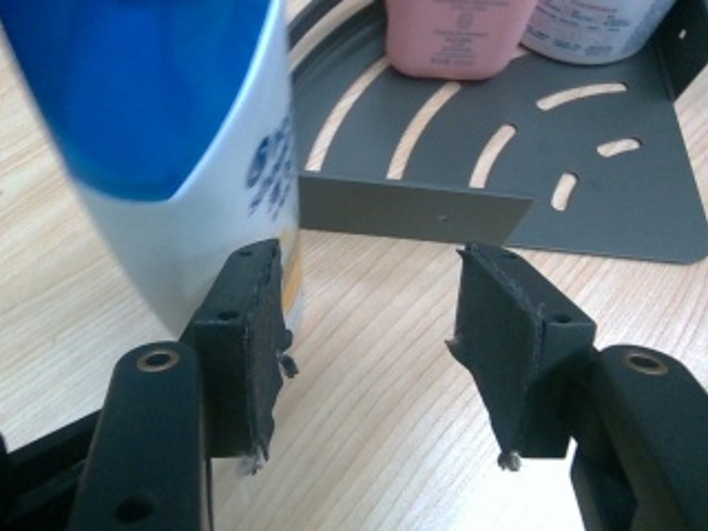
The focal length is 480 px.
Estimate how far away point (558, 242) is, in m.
0.223
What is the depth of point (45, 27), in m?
0.061
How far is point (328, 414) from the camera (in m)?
0.188
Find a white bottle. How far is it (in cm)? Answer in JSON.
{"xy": [587, 32], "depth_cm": 25.3}
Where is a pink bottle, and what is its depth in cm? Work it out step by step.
Location: (452, 38)
Edges: (388, 39), (518, 39)
Size in the image = 518 − 388 = 130 px
True size ≈ 6.5 cm
Distance from the camera = focal length × true size ÷ size in the image = 480 × 6.5 ÷ 130 = 24.0 cm
